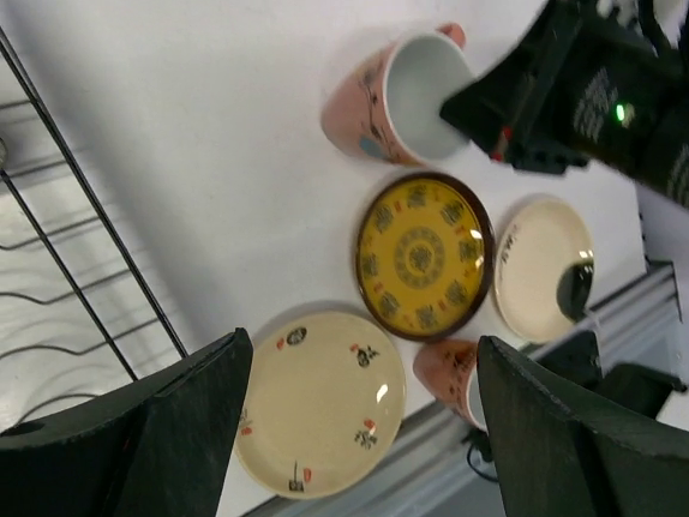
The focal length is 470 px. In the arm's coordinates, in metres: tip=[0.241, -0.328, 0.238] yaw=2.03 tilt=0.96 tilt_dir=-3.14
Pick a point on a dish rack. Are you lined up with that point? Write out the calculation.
Dish rack: at (55, 221)
Going straight down, the gripper lands at: (208, 295)
Gap right in the picture ≈ -0.092 m
Gap up in the picture ≈ 0.049 m
Picture right, in the arm's axes = (cos(yaw), sin(yaw)) = (cos(2.03), sin(2.03)) = (-0.443, 0.896)
Picture up, in the arm's axes = (-sin(yaw), cos(yaw)) = (-0.896, -0.443)
Move = gap right × picture right + gap up × picture up = -0.092 × (-0.443, 0.896) + 0.049 × (-0.896, -0.443) = (-0.003, -0.104) m
New position = tip + move = (0.241, -0.328) + (-0.003, -0.104) = (0.238, -0.432) m
Length of the move = √((-0.003)² + (-0.104)²) = 0.104 m
Lined up (within 0.02 m)? 0.104 ≥ 0.02, so no
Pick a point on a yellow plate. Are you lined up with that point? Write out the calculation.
Yellow plate: at (424, 245)
Going straight down, the gripper lands at: (208, 295)
Gap right in the picture ≈ 0.187 m
Gap up in the picture ≈ 0.042 m
Picture right, in the arm's axes = (cos(yaw), sin(yaw)) = (cos(2.03), sin(2.03)) = (-0.443, 0.896)
Picture up, in the arm's axes = (-sin(yaw), cos(yaw)) = (-0.896, -0.443)
Move = gap right × picture right + gap up × picture up = 0.187 × (-0.443, 0.896) + 0.042 × (-0.896, -0.443) = (-0.120, 0.149) m
New position = tip + move = (0.241, -0.328) + (-0.120, 0.149) = (0.121, -0.179) m
Length of the move = √((-0.120)² + 0.149²) = 0.191 m
Lined up (within 0.02 m)? 0.191 ≥ 0.02, so no
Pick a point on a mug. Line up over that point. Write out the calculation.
Mug: at (381, 115)
Going straight down, the gripper lands at: (208, 295)
Gap right in the picture ≈ 0.082 m
Gap up in the picture ≈ 0.117 m
Picture right, in the arm's axes = (cos(yaw), sin(yaw)) = (cos(2.03), sin(2.03)) = (-0.443, 0.896)
Picture up, in the arm's axes = (-sin(yaw), cos(yaw)) = (-0.896, -0.443)
Move = gap right × picture right + gap up × picture up = 0.082 × (-0.443, 0.896) + 0.117 × (-0.896, -0.443) = (-0.141, 0.022) m
New position = tip + move = (0.241, -0.328) + (-0.141, 0.022) = (0.100, -0.306) m
Length of the move = √((-0.141)² + 0.022²) = 0.143 m
Lined up before the move (within 0.02 m)? 0.143 ≥ 0.02, so no
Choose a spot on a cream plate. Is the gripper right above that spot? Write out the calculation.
Cream plate: at (323, 413)
Going straight down, the gripper lands at: (208, 295)
Gap right in the picture ≈ 0.092 m
Gap up in the picture ≈ -0.101 m
Picture right, in the arm's axes = (cos(yaw), sin(yaw)) = (cos(2.03), sin(2.03)) = (-0.443, 0.896)
Picture up, in the arm's axes = (-sin(yaw), cos(yaw)) = (-0.896, -0.443)
Move = gap right × picture right + gap up × picture up = 0.092 × (-0.443, 0.896) + (-0.101) × (-0.896, -0.443) = (0.050, 0.127) m
New position = tip + move = (0.241, -0.328) + (0.050, 0.127) = (0.291, -0.201) m
Length of the move = √(0.050² + 0.127²) = 0.136 m
Lined up (within 0.02 m)? 0.136 ≥ 0.02, so no
